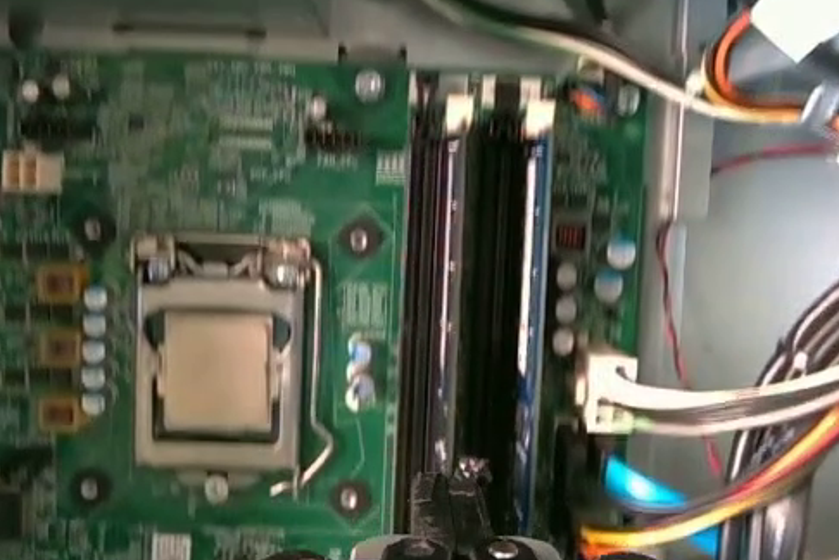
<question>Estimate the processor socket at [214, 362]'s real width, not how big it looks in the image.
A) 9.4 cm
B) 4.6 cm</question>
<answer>B)</answer>
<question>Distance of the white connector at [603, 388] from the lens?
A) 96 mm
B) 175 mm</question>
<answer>B)</answer>
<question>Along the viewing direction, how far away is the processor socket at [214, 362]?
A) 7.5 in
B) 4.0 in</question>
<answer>A)</answer>
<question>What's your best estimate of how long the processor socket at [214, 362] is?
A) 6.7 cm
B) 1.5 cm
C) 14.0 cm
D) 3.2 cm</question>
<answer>A)</answer>
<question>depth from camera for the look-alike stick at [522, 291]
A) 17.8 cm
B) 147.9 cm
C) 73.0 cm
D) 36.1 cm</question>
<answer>A)</answer>
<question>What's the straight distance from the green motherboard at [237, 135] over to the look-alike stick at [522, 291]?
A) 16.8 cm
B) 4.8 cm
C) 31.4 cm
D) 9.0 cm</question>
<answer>D)</answer>
